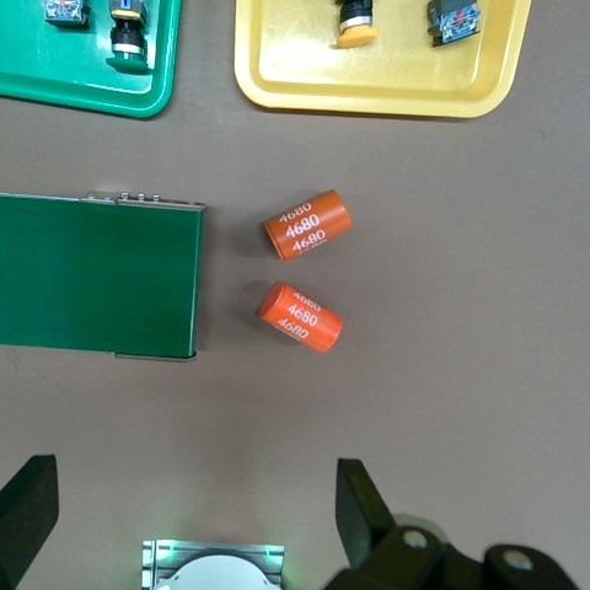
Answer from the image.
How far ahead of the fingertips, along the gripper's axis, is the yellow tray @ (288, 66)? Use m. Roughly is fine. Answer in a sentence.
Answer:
The along-axis distance from the fingertips to the yellow tray @ (288, 66) works out to 0.33 m.
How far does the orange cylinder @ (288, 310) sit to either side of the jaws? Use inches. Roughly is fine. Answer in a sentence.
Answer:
Relative to the jaws, the side-to-side position of the orange cylinder @ (288, 310) is 3 in to the right.
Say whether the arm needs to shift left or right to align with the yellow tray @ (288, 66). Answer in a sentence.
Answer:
For alignment with the yellow tray @ (288, 66), the direction of travel is right.
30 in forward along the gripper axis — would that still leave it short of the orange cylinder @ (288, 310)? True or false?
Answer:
False.
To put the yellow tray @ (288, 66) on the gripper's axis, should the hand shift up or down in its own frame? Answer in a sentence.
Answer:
In the gripper's own frame, the vertical direction toward the yellow tray @ (288, 66) is up.
